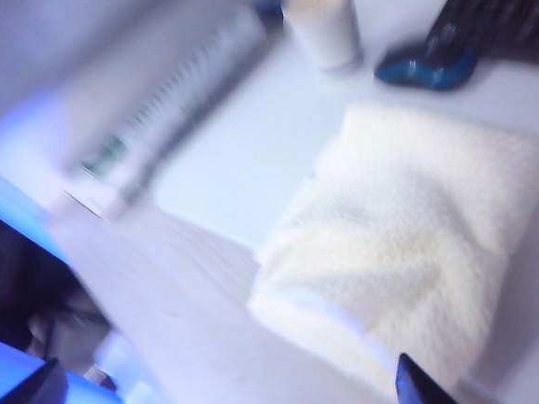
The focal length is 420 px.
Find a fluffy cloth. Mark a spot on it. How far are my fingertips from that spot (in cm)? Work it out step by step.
Where the fingertips would meet: pixel (232, 360), depth ≈ 9.6 cm
Fluffy cloth: pixel (384, 259), depth ≈ 26.4 cm
Forward = object depth - fingertip depth = 26.4 - 9.6 = 16.8 cm
Right of the fingertips ≈ 7.8 cm
Down from the fingertips ≈ 0.3 cm
Straight-line distance = sqrt(forward^2 + right^2 + down^2) = sqrt(16.8^2 + 7.8^2 + 0.3^2) = 18.5 cm
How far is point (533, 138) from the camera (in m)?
0.28
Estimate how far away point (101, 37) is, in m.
0.64
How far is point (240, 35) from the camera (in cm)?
68.0
